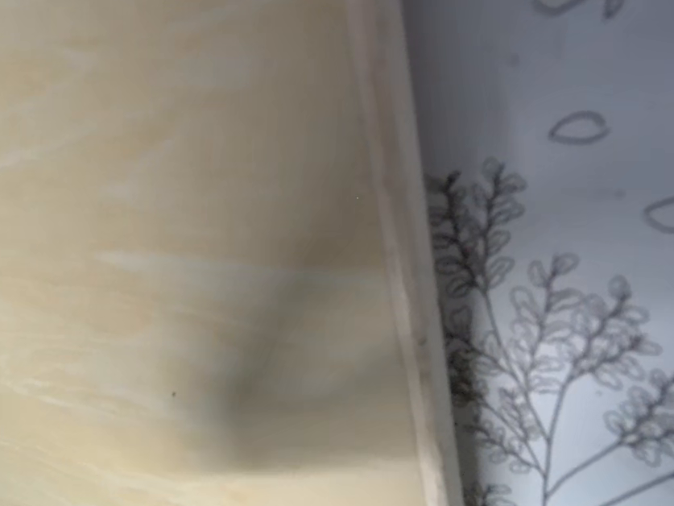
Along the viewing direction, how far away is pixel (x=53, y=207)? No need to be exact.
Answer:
99 mm.
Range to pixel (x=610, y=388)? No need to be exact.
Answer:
76 mm.
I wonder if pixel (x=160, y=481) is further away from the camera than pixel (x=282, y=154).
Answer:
Yes.
